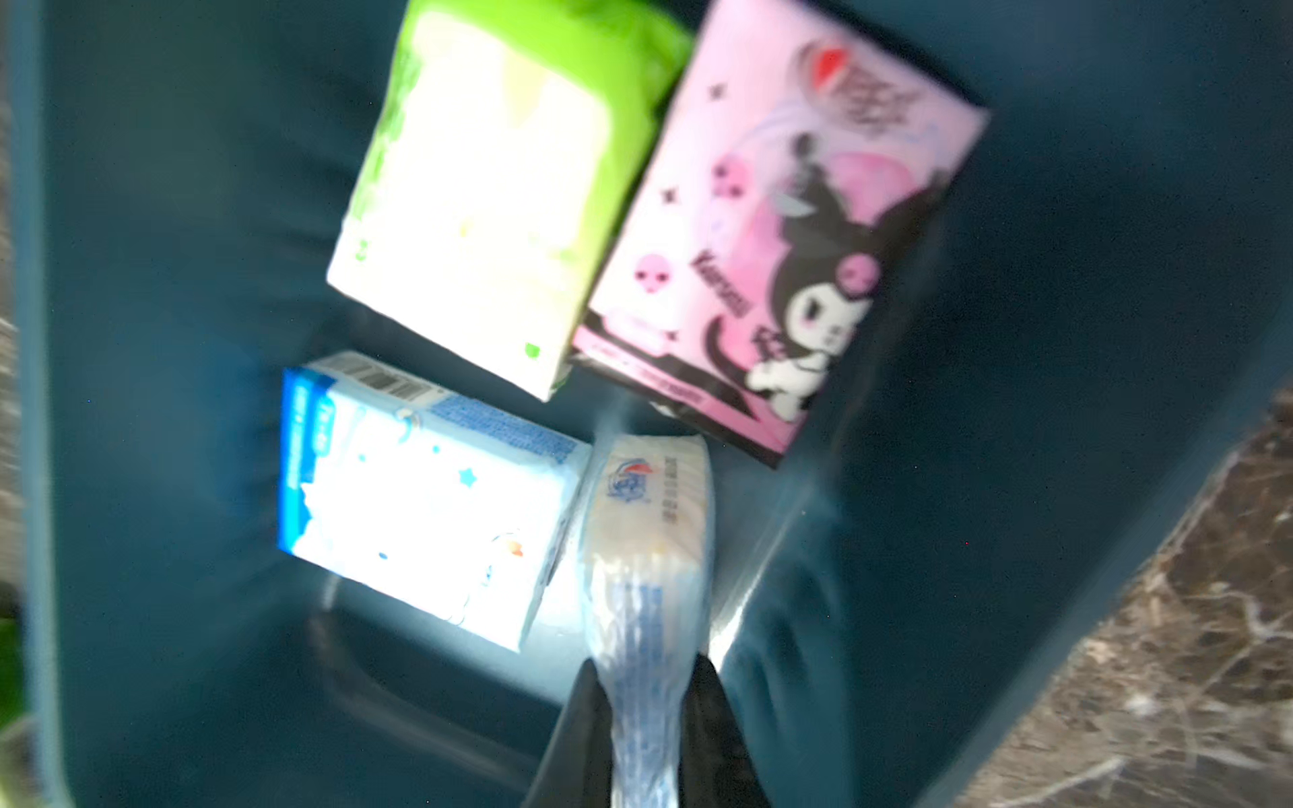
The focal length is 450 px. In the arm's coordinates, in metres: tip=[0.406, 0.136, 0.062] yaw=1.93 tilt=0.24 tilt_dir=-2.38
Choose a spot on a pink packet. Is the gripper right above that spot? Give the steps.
Pink packet: pixel (815, 144)
Going straight down, the gripper lands at: (643, 672)
Gap right in the image ≈ 0.028 m
Gap up in the image ≈ 0.095 m
Image right, in the arm's axes = (cos(yaw), sin(yaw)) = (cos(1.93), sin(1.93)) = (-0.352, 0.936)
Image up, in the arm's axes = (-sin(yaw), cos(yaw)) = (-0.936, -0.352)
Move = gap right × image right + gap up × image up = 0.028 × (-0.352, 0.936) + 0.095 × (-0.936, -0.352) = (-0.099, -0.007) m
Goal = tip + move = (0.406, 0.136) + (-0.099, -0.007) = (0.307, 0.129) m
Length of the move = √((-0.099)² + (-0.007)²) = 0.099 m
Lined up (within 0.02 m)? 0.099 ≥ 0.02, so no
